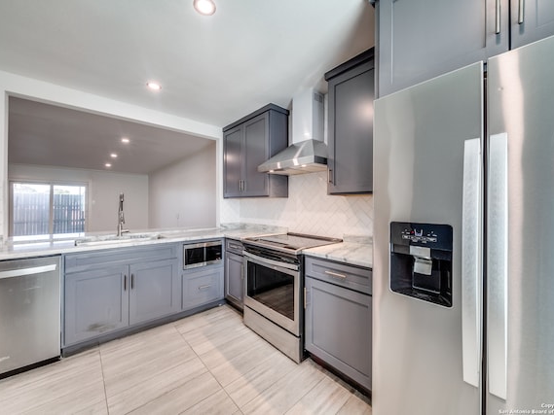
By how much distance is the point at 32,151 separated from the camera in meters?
4.64

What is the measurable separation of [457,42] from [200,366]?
2.63 meters

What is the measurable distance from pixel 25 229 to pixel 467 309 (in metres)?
9.23

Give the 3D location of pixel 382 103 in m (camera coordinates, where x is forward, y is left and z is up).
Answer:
(1.21, -0.55, 0.55)

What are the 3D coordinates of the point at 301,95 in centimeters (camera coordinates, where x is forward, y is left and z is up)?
(246, -26, 121)

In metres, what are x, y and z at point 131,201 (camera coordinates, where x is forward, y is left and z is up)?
(7.71, 5.06, 0.20)

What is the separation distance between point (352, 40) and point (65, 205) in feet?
27.7

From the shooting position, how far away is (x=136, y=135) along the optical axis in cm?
386

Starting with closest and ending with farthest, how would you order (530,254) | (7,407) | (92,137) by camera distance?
(530,254)
(7,407)
(92,137)

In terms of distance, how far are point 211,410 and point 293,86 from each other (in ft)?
9.00

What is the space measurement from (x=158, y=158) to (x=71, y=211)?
3505mm

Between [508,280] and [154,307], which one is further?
[154,307]

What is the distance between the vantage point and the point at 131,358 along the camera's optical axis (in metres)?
1.88

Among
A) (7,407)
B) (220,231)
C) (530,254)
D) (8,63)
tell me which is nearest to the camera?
(530,254)

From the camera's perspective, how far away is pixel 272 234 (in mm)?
2741

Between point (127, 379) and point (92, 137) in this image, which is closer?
point (127, 379)

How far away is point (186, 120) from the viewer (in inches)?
123

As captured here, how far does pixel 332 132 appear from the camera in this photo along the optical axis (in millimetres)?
2031

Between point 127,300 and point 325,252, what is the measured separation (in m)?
1.97

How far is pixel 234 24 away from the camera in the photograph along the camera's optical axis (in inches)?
59.0

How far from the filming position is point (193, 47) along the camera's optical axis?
1.69m

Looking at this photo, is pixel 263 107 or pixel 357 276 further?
pixel 263 107

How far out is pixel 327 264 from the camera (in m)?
1.71
